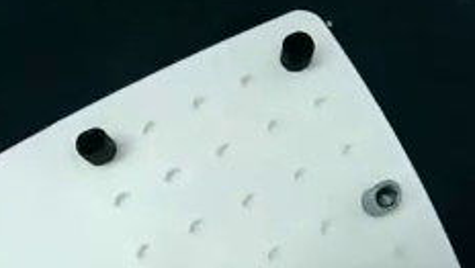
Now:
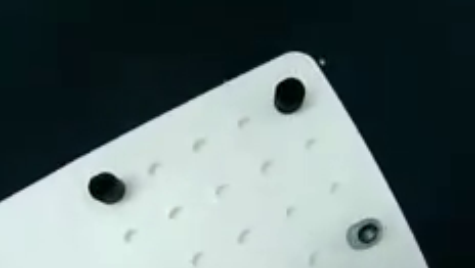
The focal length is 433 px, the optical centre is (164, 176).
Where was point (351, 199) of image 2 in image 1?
[365, 161]
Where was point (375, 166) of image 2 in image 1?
[389, 129]
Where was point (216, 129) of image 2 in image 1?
[216, 87]
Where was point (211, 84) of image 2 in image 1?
[212, 41]
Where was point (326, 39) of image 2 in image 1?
[331, 2]
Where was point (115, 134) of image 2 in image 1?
[107, 91]
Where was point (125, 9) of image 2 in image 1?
out of view
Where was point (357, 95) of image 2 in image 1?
[366, 56]
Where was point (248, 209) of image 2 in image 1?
[253, 171]
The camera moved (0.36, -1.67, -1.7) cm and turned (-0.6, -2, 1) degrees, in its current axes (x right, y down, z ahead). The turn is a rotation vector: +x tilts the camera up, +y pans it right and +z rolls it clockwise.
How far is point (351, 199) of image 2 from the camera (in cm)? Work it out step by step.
Match in image 1: (365, 161)
Lens distortion: too large to triangulate
Estimated depth ≈ 15.6 cm
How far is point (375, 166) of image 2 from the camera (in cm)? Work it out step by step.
Match in image 1: (389, 129)
Lens distortion: too large to triangulate
Estimated depth ≈ 15.6 cm
